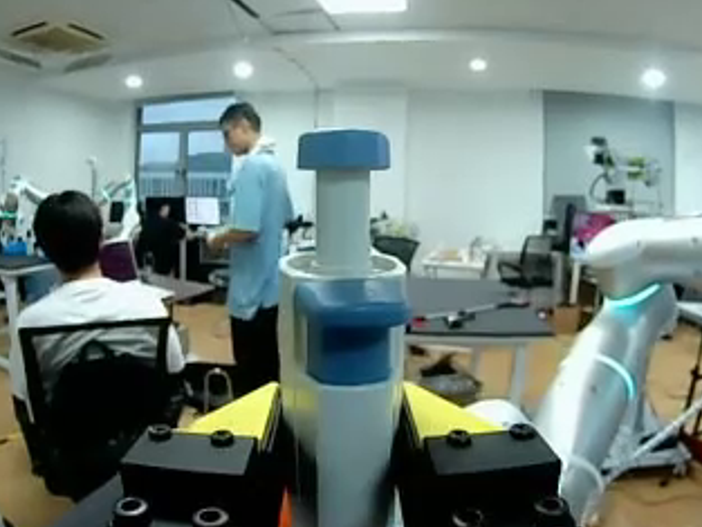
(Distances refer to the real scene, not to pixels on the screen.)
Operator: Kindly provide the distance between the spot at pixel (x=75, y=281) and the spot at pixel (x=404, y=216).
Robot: 4.32 m.
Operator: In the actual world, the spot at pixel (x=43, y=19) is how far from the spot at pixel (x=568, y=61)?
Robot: 4.57 m.
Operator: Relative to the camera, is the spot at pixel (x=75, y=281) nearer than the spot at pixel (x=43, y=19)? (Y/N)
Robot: Y.
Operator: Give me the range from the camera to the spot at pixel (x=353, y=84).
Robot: 5.13 m.
